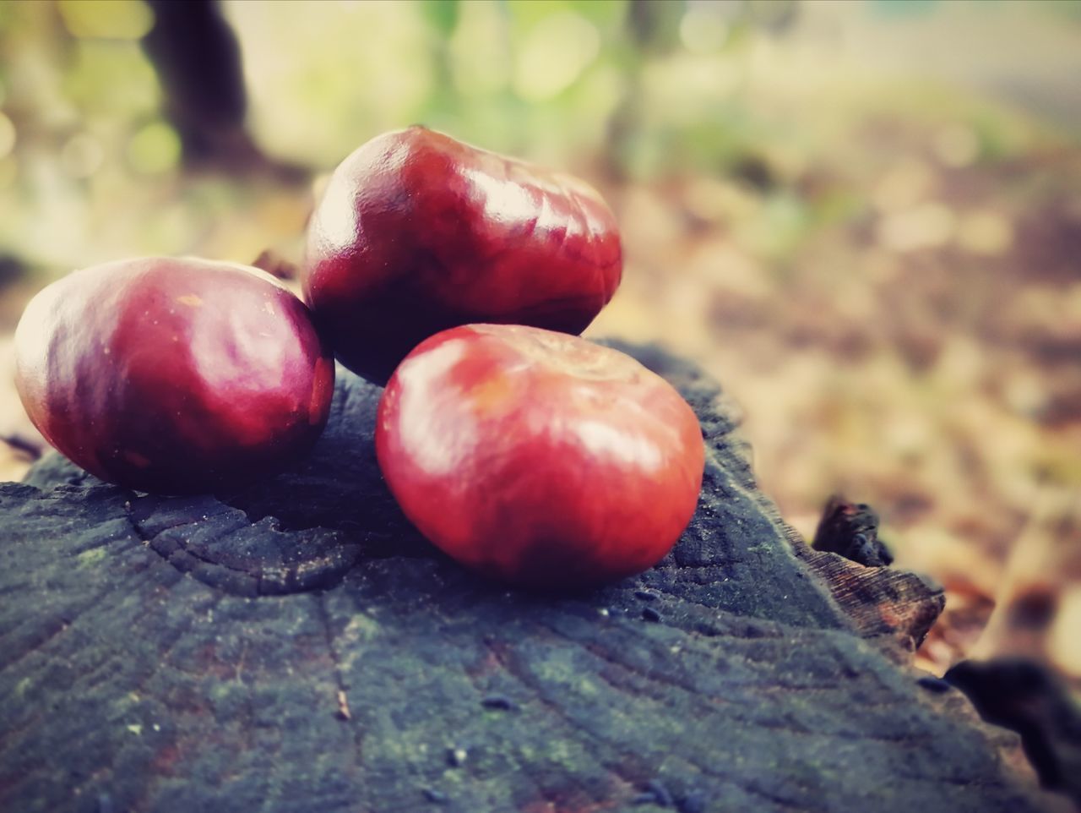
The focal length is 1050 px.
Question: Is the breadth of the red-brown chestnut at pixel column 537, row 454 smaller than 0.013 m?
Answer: nope

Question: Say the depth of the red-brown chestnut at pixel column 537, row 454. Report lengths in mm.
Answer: 100 mm

